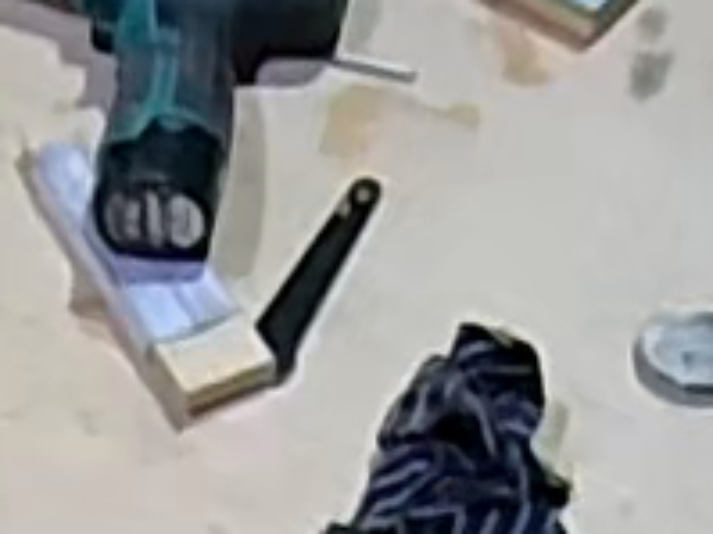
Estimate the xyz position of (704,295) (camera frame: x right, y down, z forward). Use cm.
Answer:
(13.4, 1.1, 79.2)

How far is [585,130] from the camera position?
843mm

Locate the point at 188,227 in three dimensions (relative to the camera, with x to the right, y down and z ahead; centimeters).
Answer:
(-6.3, -1.5, 75.0)

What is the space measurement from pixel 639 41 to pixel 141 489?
297 mm

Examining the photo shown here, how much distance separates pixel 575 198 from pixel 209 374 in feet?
0.575

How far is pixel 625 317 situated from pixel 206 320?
0.531 feet

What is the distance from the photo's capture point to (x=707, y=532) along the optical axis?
72.4 centimetres

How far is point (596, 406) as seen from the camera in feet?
2.480

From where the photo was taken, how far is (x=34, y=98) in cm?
83.2

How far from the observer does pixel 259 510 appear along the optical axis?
2.346 feet

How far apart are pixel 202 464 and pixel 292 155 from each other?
15.6 centimetres

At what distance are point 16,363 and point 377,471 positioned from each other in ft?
0.477

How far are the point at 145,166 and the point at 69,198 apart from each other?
0.050 m

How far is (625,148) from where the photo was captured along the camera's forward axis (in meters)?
0.840

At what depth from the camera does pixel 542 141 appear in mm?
839

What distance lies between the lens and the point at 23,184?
0.801 m

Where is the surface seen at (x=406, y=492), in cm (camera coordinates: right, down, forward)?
(1.7, 7.8, 69.3)

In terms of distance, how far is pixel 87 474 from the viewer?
722 millimetres
